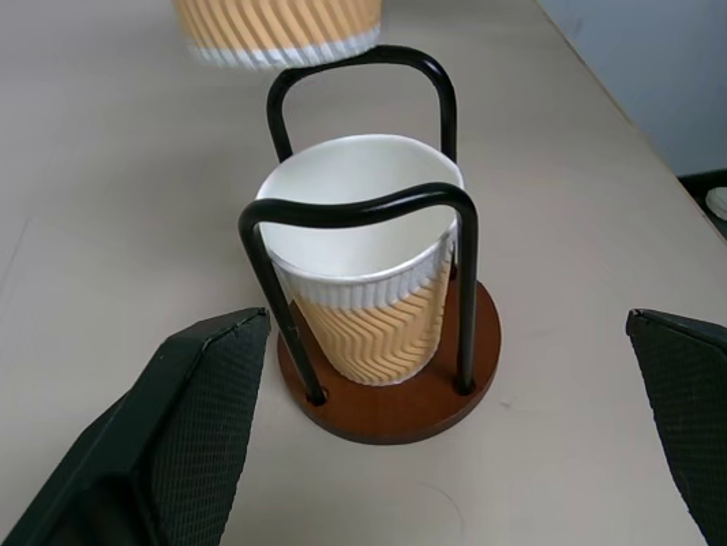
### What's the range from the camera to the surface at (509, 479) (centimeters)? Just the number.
21.5

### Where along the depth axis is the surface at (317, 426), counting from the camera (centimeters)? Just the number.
23.5

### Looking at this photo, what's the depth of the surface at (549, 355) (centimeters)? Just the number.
24.9

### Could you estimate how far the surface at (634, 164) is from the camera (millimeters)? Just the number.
323

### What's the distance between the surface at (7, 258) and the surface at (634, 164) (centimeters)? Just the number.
38.5

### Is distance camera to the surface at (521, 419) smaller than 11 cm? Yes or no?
no

